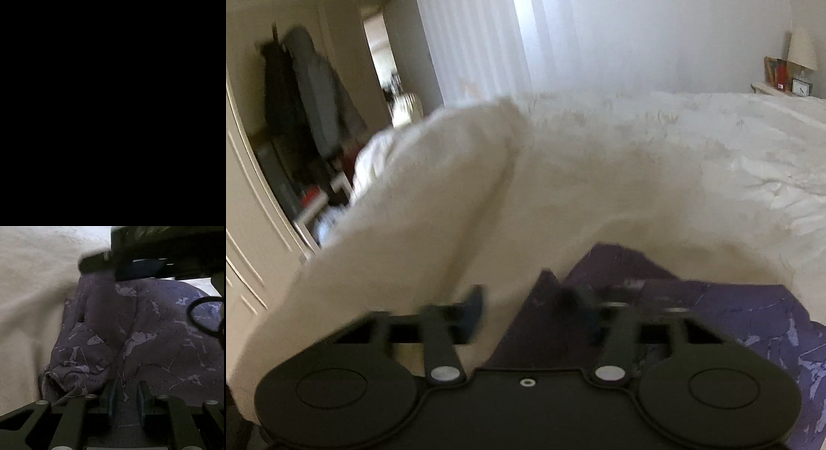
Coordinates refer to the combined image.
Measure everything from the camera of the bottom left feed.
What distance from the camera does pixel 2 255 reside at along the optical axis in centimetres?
27.9

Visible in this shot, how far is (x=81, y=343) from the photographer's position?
6.36 inches

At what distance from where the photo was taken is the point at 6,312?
0.670ft

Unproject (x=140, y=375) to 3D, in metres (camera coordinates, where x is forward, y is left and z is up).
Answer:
(0.149, -0.020, -0.026)

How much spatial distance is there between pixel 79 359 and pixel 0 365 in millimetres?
72

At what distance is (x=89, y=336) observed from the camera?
0.547 feet

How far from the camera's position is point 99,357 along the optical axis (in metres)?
0.157

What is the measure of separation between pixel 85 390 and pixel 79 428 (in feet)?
0.210

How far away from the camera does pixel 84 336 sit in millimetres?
166

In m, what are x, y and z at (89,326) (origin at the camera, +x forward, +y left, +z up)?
(0.173, 0.018, 0.009)

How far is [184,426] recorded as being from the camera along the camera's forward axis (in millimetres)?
72

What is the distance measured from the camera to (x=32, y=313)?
0.734 ft

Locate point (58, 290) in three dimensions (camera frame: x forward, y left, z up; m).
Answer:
(0.268, 0.068, 0.060)

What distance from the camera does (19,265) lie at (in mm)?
282
